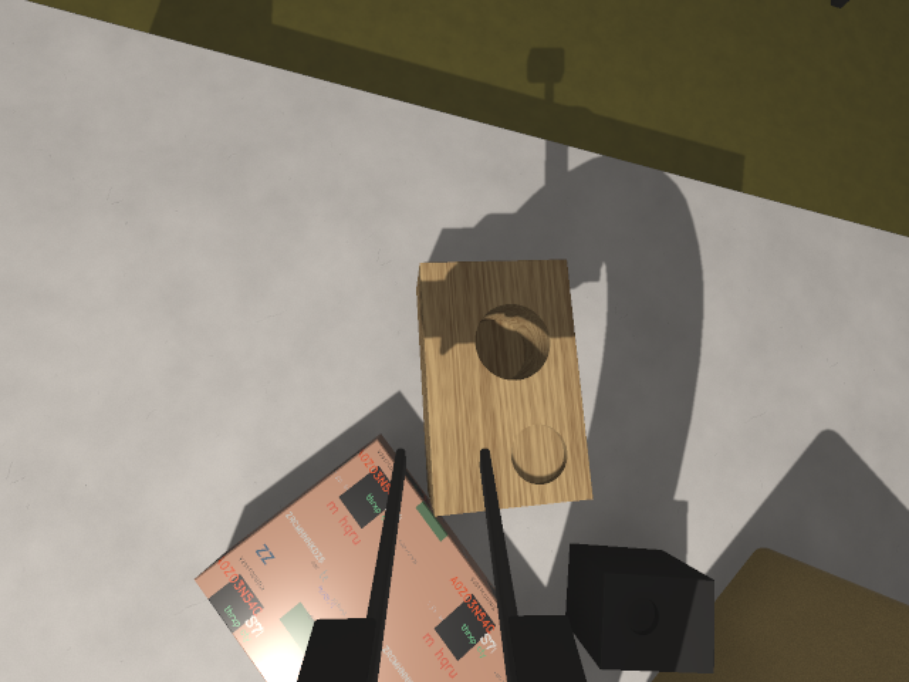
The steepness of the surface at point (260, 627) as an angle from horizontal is 0°.
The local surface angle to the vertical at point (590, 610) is 0°.
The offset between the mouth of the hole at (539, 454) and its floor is 0.2 in.
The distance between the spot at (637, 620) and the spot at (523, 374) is 6.2 in.
